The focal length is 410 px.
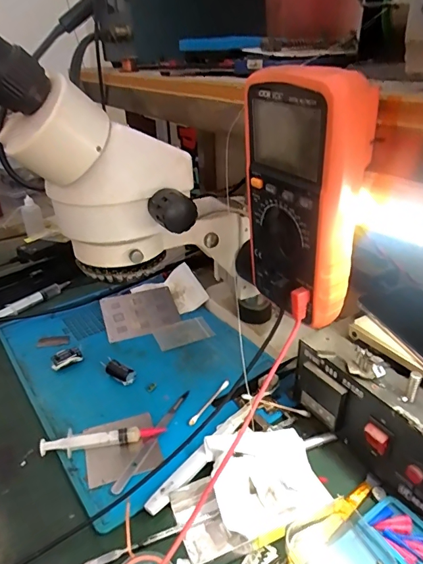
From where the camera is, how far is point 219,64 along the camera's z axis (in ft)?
1.444

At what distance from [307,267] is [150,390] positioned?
0.240m

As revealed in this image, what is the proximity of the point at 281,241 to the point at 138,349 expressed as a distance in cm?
27.3

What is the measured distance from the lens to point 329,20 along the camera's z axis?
51.4 cm

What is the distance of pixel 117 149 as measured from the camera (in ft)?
1.021

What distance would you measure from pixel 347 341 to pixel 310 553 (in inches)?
6.78

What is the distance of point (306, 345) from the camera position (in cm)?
38.5

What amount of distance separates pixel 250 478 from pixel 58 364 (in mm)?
259

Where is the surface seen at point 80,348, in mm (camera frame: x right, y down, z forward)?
(-161, 82, 507)

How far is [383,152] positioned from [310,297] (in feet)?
0.362

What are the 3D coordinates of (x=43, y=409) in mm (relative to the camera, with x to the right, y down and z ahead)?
(-175, 132, 427)

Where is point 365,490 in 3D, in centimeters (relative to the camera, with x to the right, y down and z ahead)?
(12.9, 17.4, 34.3)

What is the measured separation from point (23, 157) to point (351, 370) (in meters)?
0.302

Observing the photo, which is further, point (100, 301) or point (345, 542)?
point (100, 301)

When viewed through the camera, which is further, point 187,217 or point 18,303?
point 18,303

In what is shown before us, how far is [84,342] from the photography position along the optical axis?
52.7cm

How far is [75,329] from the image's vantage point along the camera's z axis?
21.79 inches

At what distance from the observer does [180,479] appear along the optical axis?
0.348m

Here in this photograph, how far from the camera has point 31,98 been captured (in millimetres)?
282

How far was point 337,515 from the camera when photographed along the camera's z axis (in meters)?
0.323

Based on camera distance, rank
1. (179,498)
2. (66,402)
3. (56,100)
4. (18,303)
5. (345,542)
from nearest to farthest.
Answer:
1. (56,100)
2. (345,542)
3. (179,498)
4. (66,402)
5. (18,303)

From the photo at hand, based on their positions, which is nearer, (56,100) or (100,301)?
(56,100)

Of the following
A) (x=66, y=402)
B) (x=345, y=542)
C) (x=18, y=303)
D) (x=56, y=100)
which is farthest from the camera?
(x=18, y=303)
